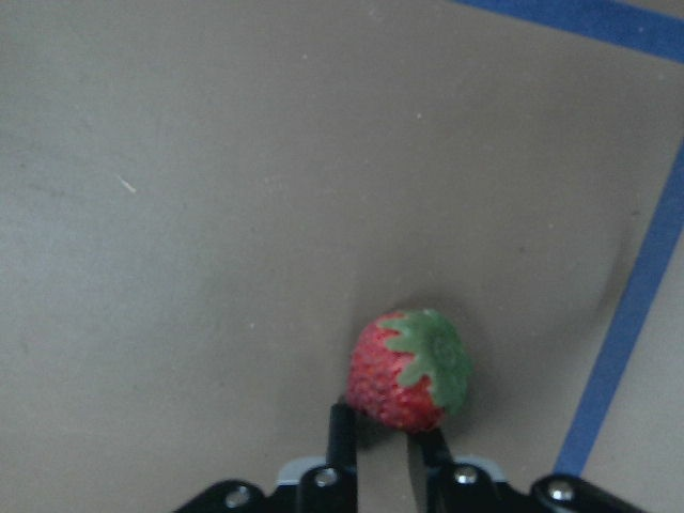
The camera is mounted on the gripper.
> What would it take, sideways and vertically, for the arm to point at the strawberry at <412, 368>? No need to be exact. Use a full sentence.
Pointing the fingers straight at the strawberry at <412, 368> calls for a shift of 1 centimetre to the right and 3 centimetres up.
